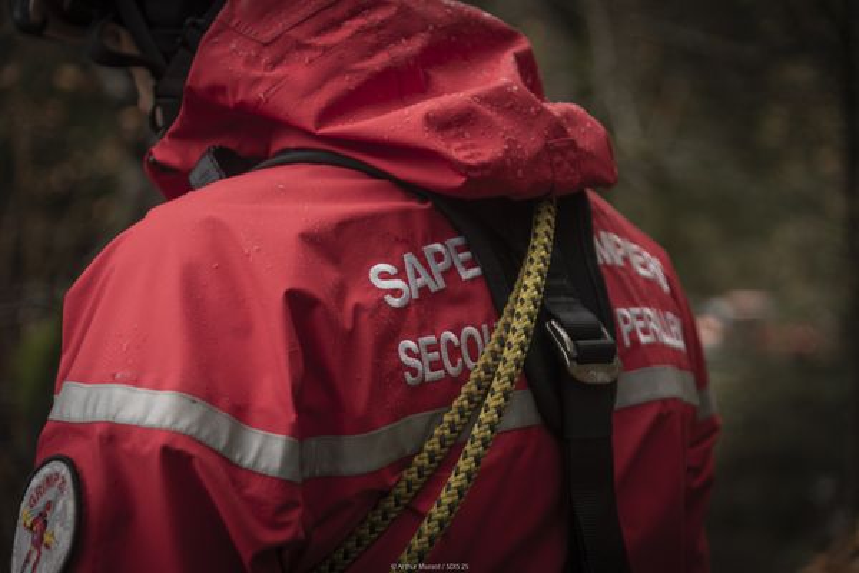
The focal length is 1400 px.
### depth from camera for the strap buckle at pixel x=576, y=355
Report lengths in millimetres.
1101 millimetres.

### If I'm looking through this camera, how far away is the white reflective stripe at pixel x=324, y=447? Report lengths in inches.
40.7 inches.

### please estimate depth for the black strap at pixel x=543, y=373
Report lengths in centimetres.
112.5 centimetres.

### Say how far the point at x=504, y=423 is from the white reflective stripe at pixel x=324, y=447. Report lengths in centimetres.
15.6 centimetres.

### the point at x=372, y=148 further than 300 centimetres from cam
No.

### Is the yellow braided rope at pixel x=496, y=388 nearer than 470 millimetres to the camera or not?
No.

